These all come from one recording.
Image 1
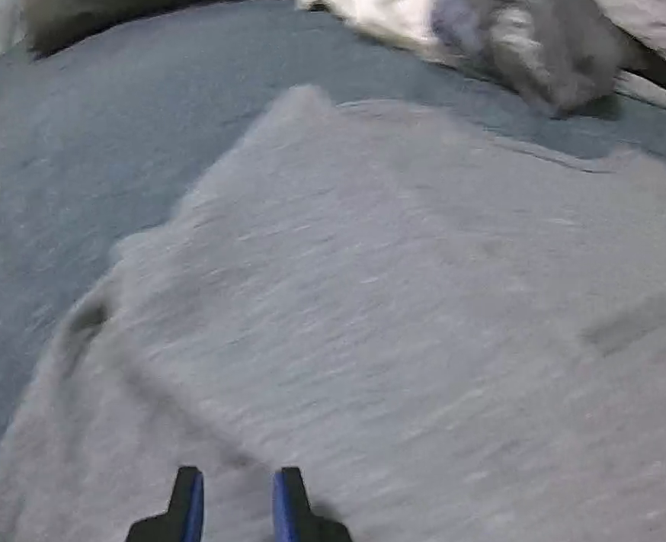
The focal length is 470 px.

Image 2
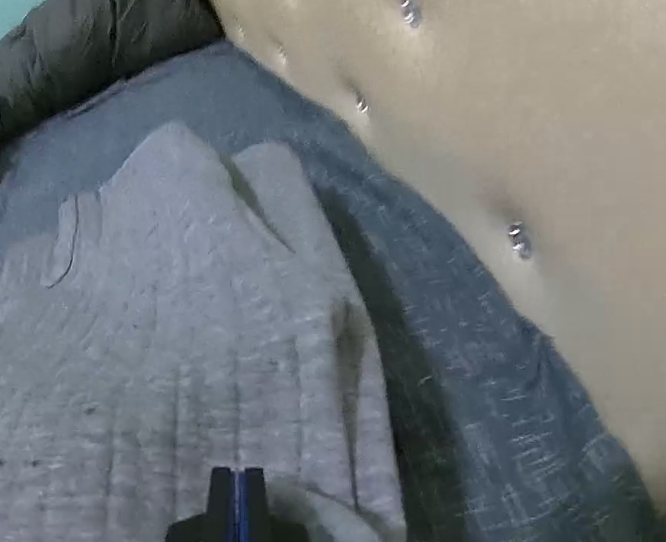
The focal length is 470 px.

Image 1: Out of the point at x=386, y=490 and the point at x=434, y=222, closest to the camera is the point at x=386, y=490.
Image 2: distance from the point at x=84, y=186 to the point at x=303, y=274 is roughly 0.32 m
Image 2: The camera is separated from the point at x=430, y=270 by 0.26 m.
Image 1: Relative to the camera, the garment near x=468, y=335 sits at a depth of 0.21 m.
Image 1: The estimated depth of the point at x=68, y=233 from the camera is 0.30 m.
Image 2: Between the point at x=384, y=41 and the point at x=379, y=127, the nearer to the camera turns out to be the point at x=384, y=41.
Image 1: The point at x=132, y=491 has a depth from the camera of 0.17 m.
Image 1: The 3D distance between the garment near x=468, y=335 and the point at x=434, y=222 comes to 0.08 m.
